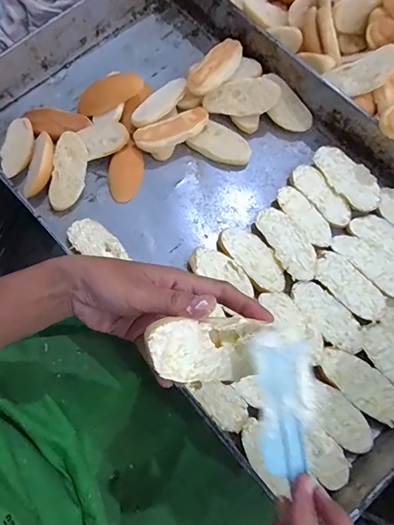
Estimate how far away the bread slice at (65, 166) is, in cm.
49.1
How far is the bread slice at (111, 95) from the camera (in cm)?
51.2
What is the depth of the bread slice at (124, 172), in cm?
49.8
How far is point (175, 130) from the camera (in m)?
0.49
